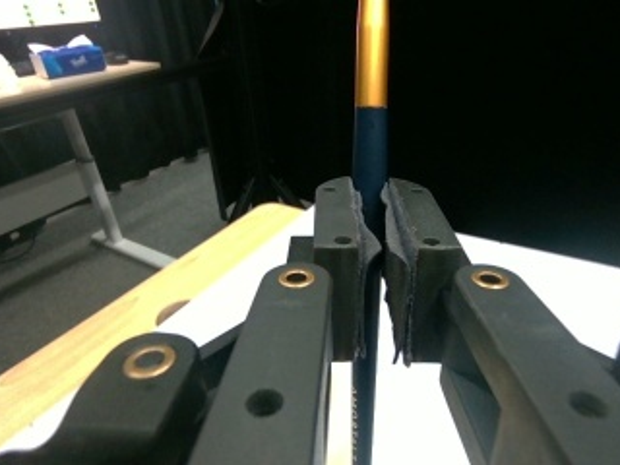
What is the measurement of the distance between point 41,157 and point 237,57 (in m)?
1.166

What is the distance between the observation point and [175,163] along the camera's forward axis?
2734 millimetres

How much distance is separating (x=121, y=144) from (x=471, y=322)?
8.328 ft

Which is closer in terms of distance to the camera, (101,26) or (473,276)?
(473,276)

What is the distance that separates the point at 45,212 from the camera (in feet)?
5.429

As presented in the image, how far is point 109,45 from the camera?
211.7cm

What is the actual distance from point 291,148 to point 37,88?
0.691 m

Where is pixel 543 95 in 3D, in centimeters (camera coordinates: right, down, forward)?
(41.7, -24.4, 71.9)

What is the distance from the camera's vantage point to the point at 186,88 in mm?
2589

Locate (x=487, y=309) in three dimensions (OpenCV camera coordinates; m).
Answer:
(0.028, 0.012, 0.064)

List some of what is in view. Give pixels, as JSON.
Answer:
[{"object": "pen", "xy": [371, 146]}]

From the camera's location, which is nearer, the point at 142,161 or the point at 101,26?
the point at 101,26

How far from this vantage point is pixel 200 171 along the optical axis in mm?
2579

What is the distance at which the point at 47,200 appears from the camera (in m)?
1.655

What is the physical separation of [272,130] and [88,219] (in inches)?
48.32

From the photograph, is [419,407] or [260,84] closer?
[419,407]

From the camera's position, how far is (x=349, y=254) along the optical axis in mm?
80

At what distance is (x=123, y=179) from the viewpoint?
2390 mm
